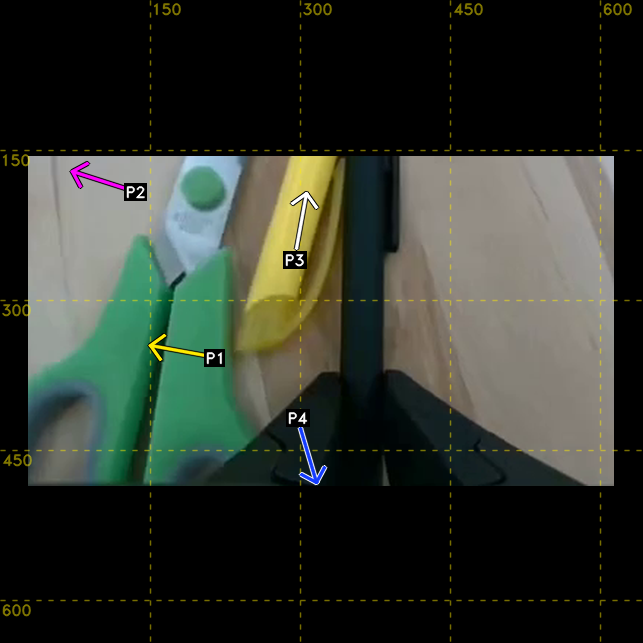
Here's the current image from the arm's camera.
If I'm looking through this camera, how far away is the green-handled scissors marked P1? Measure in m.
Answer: 0.097 m
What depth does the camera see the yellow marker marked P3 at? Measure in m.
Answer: 0.104 m
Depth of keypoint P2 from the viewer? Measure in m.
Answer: 0.105 m
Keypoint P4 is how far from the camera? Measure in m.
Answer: 0.061 m
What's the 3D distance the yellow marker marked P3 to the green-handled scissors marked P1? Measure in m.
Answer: 0.046 m
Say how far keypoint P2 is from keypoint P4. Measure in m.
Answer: 0.089 m
